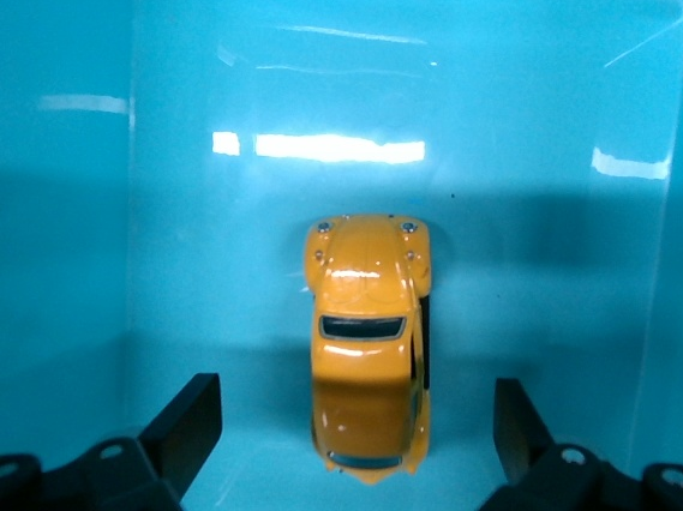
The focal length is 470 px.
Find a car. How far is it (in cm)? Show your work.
Location: (366, 262)
Edge pixels: (365, 214), (377, 482)
Size in the image = √((377 − 365)² + (482 − 214)²) = 268 px
True size ≈ 10.2 cm
Depth = focal length × true size / size in the image = 470 × 10.2 / 268 = 17.9 cm
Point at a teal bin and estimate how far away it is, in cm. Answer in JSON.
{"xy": [550, 97], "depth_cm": 18.1}
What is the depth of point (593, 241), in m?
0.185
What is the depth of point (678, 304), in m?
0.171
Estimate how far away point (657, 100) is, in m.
0.177
